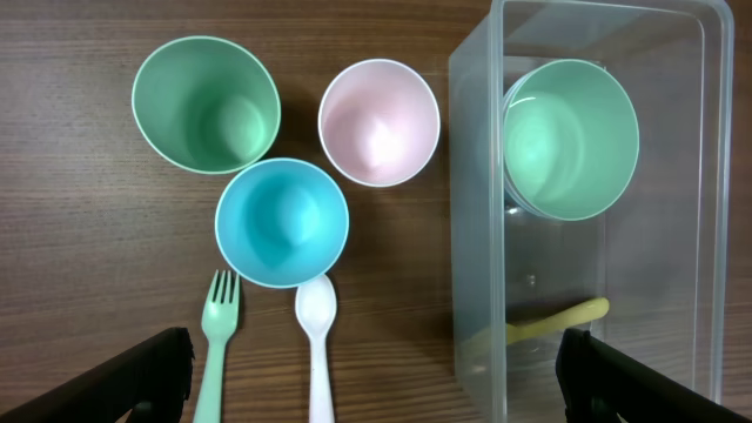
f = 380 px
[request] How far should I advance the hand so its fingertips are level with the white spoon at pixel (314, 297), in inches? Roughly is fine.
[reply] 7 inches.
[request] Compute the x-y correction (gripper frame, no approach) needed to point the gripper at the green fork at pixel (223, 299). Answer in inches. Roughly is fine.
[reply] 5 inches left, then 5 inches down.
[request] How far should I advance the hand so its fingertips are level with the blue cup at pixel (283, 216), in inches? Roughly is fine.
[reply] 8 inches.
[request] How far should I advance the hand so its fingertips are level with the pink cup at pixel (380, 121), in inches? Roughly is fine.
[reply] 9 inches.
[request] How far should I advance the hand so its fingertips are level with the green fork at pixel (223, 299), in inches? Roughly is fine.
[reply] 6 inches.
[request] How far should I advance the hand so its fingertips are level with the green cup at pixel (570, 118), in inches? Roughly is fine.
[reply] 10 inches.
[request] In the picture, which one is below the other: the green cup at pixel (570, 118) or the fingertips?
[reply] The fingertips.
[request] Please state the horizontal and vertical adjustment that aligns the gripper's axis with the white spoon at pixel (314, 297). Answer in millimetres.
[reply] 50 millimetres left, then 124 millimetres down.
